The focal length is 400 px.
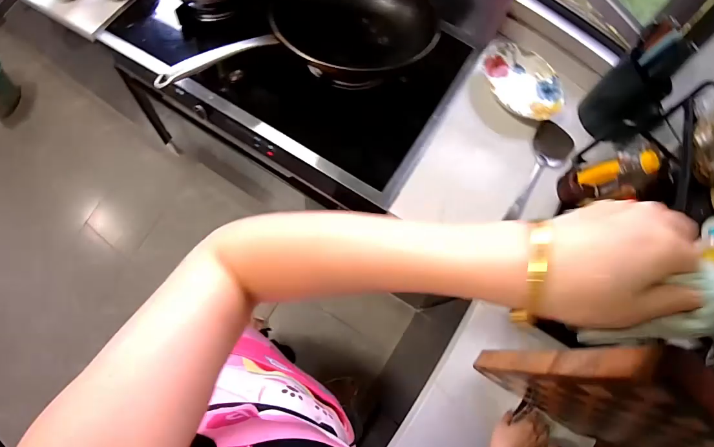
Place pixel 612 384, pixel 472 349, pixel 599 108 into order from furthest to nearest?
1. pixel 599 108
2. pixel 472 349
3. pixel 612 384

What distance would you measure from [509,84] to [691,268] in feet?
2.44

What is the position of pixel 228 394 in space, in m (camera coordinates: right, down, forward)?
(-0.148, 0.197, 0.410)

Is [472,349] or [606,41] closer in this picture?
[472,349]

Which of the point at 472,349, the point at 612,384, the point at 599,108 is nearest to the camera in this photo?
the point at 612,384

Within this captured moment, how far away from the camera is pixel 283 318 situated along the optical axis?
1.28 metres

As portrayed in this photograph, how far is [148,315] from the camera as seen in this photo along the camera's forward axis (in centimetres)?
20.9

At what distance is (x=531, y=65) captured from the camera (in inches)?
32.04

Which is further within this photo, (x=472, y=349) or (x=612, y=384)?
(x=472, y=349)

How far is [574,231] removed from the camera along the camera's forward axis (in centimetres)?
18.5

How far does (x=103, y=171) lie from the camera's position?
1.44m

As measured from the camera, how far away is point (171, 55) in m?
0.72

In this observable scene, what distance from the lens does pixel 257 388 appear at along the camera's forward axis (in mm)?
450

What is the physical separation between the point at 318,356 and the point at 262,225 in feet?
3.62

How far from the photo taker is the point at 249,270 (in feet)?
0.82

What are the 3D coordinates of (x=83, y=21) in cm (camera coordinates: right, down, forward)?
(-69.0, -50.2, 72.6)

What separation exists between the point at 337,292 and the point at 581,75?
38.86 inches

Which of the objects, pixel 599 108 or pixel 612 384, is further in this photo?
pixel 599 108

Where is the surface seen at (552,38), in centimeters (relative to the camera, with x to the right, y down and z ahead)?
(48.3, -45.4, 81.8)

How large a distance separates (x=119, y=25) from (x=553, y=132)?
3.775 ft

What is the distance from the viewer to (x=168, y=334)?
0.626ft

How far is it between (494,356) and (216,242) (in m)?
0.46

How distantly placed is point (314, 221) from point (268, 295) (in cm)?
5.8
